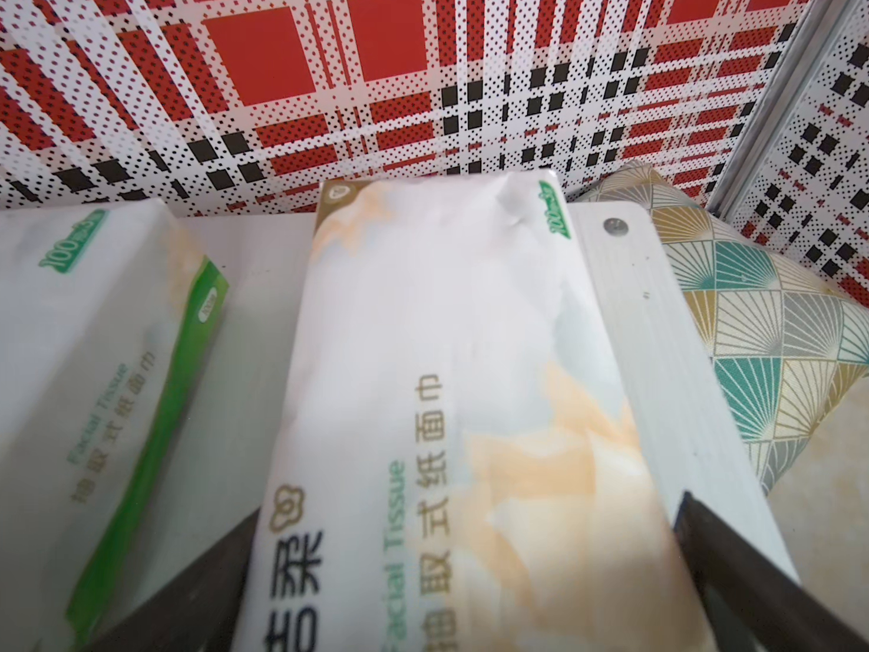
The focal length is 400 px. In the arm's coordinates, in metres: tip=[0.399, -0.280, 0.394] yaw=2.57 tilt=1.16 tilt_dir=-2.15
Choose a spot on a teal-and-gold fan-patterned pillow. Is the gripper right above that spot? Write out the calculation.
Teal-and-gold fan-patterned pillow: at (792, 338)
Going straight down, the gripper lands at: (477, 520)
Gap right in the image ~ 0.307 m
Gap up in the image ~ 0.193 m
Image right, in the arm's axes = (cos(yaw), sin(yaw)) = (cos(2.57), sin(2.57)) = (-0.841, 0.541)
Image up, in the arm's axes = (-sin(yaw), cos(yaw)) = (-0.541, -0.841)
Move = gap right * image right + gap up * image up = 0.307 * (-0.841, 0.541) + 0.193 * (-0.541, -0.841) = (-0.363, 0.004) m
Goal = tip + move = (0.399, -0.280) + (-0.363, 0.004) = (0.036, -0.276) m
Length of the move = sqrt((-0.363)**2 + 0.004**2) = 0.363 m
Lined up (within 0.02 m)? 0.363 >= 0.02, so no
